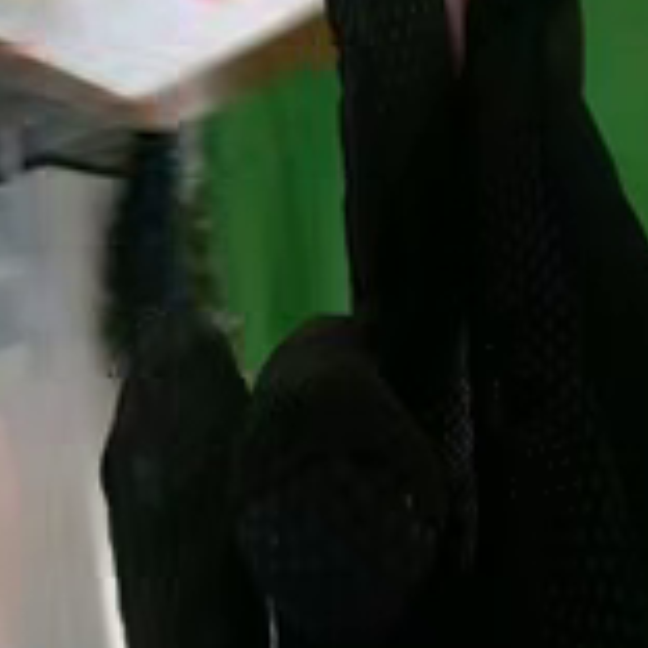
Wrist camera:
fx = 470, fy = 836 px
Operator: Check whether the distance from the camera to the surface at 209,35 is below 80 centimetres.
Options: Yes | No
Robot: Yes
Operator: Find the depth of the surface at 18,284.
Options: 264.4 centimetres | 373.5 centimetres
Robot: 264.4 centimetres
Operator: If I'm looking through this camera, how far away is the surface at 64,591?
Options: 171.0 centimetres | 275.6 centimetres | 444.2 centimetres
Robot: 275.6 centimetres
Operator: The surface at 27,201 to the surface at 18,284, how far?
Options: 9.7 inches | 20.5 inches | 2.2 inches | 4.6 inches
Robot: 9.7 inches
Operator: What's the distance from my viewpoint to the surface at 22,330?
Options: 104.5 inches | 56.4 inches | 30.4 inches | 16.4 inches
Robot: 104.5 inches
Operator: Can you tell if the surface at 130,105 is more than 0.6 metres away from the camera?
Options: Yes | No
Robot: No
